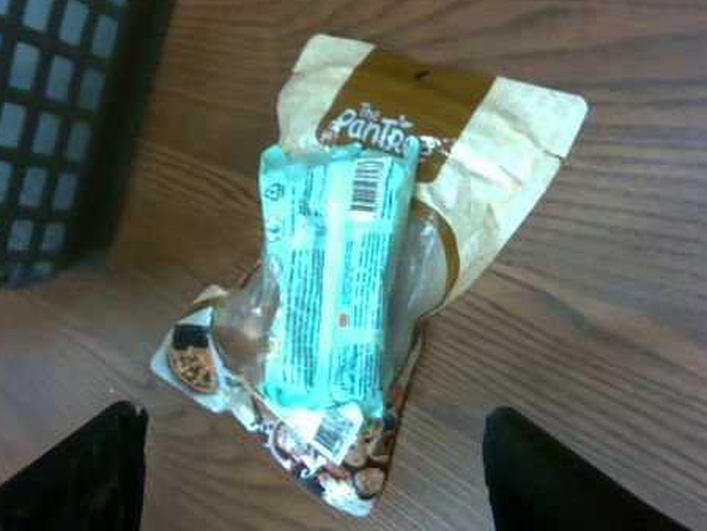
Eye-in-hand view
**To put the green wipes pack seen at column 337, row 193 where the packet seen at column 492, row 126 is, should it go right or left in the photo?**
right

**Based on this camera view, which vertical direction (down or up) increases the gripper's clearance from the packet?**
down

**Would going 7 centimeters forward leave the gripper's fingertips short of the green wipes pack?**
yes

